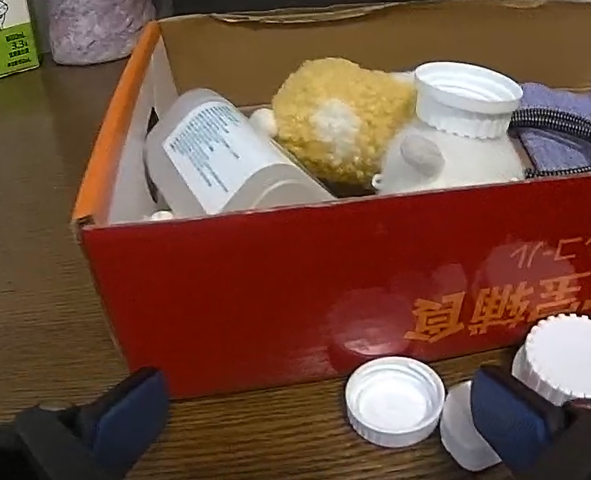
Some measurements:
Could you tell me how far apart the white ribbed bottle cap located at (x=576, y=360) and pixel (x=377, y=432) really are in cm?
6.7
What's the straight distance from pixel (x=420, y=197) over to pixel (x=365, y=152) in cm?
10.3
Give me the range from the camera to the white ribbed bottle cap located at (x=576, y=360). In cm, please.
16.4
